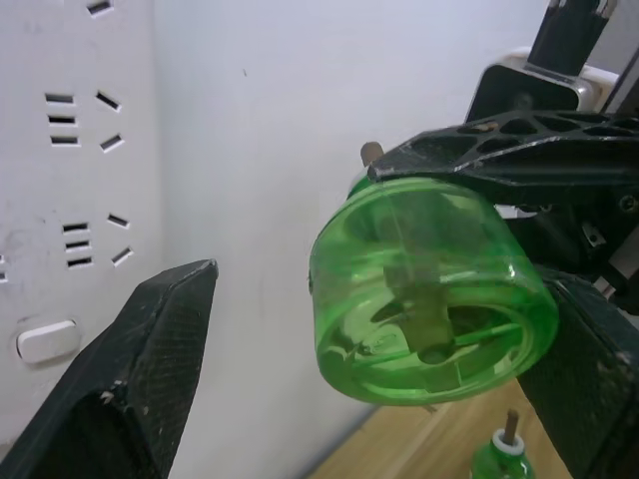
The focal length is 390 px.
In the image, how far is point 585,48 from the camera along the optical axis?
0.138 m

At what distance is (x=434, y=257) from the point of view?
0.073 m

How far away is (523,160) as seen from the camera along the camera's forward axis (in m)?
0.091

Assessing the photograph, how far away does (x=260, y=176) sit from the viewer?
0.240 metres

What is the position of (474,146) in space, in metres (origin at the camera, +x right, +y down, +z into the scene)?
(0.038, -0.022, 0.095)

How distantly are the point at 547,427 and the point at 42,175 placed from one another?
0.156 m

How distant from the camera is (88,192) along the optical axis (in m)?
0.141

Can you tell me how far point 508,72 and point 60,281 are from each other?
182 mm

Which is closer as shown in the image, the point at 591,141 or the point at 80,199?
the point at 591,141

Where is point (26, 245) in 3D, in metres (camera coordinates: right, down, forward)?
(-0.095, 0.003, 0.130)

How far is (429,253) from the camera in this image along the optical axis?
0.244 feet

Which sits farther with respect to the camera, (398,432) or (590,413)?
(398,432)

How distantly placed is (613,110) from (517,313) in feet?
0.307

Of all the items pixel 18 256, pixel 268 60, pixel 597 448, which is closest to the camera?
pixel 597 448

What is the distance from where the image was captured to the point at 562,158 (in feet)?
0.304

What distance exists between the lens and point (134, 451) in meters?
0.061

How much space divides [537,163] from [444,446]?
0.324 meters

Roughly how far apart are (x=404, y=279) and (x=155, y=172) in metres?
0.125

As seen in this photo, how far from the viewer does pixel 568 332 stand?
0.071 metres

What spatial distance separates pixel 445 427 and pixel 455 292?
0.348 m

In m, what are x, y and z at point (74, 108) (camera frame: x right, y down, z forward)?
(-0.081, -0.043, 0.133)

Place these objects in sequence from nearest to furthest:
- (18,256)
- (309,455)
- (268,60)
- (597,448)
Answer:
(597,448), (18,256), (268,60), (309,455)

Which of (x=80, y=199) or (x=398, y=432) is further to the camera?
(x=398, y=432)
